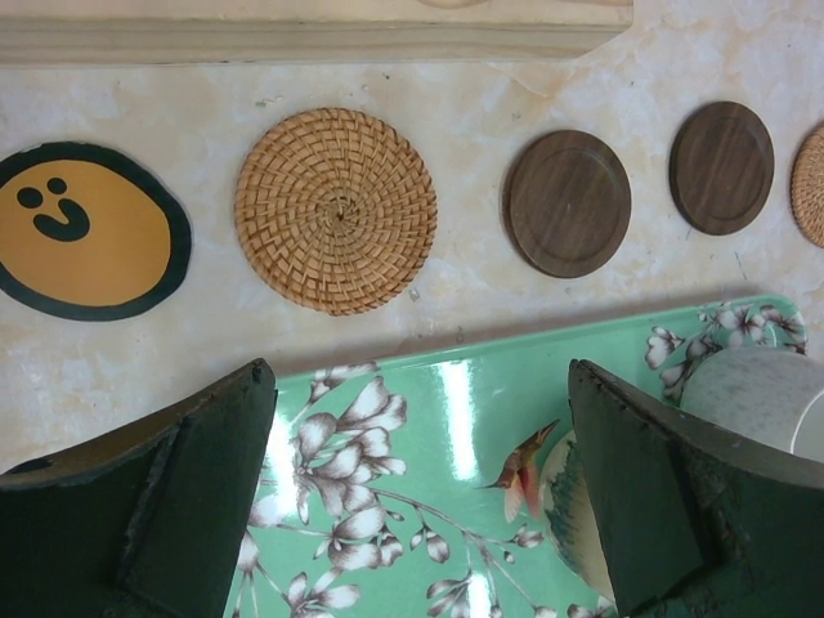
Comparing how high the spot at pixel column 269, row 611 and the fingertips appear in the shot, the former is lower.
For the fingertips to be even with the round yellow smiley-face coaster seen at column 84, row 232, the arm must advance 9.5 centimetres.
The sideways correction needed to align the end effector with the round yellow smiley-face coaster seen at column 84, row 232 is 15.8 centimetres to the left.
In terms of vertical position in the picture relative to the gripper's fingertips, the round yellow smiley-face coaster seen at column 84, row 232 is further up.
